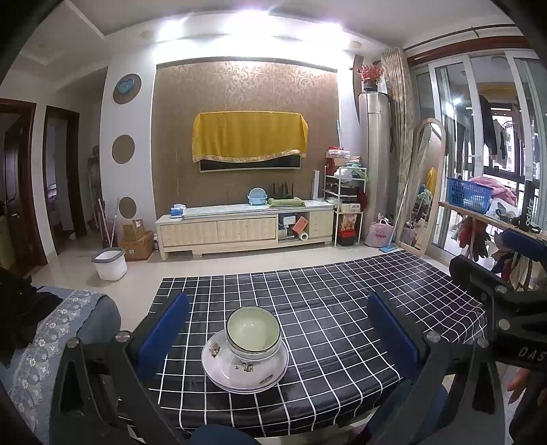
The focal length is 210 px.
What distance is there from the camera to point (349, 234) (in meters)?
2.507

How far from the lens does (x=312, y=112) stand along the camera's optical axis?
2.224 m

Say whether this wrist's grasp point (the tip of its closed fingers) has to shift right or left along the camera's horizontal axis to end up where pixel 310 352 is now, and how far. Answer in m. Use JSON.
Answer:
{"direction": "right", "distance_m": 0.092}

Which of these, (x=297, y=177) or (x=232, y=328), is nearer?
(x=232, y=328)

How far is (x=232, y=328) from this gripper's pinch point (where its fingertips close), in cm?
26.6

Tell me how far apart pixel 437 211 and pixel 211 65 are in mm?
3017

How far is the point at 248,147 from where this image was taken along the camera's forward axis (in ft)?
7.019

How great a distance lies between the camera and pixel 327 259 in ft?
6.918

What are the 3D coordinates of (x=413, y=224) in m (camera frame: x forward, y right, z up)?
(2.194, 1.743, 0.101)

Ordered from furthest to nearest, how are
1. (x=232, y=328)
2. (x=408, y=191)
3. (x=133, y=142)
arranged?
(x=408, y=191) > (x=133, y=142) > (x=232, y=328)

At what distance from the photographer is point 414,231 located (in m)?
2.181

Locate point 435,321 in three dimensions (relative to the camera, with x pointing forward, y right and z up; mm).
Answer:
(502, 543, -298)

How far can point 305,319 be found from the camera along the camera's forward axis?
23.13 inches

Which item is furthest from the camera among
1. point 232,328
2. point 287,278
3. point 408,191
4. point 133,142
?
point 408,191

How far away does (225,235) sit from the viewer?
2149mm

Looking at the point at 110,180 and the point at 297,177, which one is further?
the point at 297,177

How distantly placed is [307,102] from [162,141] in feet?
5.668

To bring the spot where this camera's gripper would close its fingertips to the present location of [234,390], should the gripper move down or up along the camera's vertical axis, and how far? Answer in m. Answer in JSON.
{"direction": "down", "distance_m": 0.240}

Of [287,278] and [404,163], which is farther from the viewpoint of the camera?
[404,163]

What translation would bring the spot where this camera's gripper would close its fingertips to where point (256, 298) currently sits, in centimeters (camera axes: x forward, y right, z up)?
(57.2, -5.9, -19.3)

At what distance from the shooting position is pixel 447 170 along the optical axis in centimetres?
173.9

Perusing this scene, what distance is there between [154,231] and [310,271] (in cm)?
193.1

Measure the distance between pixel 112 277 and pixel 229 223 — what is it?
1.333 meters

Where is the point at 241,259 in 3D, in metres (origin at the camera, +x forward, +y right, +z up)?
(2.108, -0.330, -0.279)

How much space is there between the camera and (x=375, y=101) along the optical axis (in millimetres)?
2022

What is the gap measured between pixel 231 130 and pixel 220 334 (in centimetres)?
209.3

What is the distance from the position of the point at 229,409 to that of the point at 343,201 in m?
2.394
